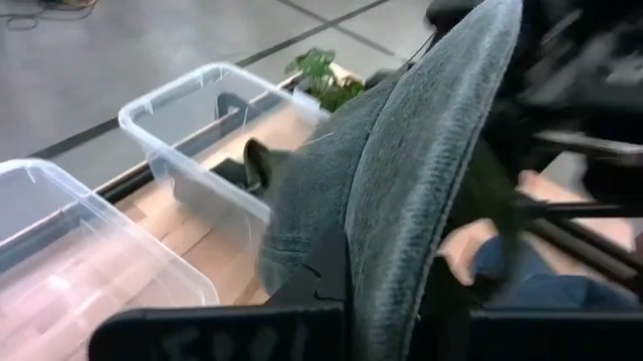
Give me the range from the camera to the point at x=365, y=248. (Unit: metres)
Roughly 0.079 metres from the viewpoint.
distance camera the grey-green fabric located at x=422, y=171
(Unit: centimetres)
6.7 centimetres.
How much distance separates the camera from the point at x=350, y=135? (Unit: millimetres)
Estimated at 121 millimetres.
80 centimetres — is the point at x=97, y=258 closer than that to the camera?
yes
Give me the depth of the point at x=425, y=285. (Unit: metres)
Estimated at 0.064 metres.
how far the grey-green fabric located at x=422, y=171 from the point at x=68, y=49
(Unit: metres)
Just about 2.797 metres.
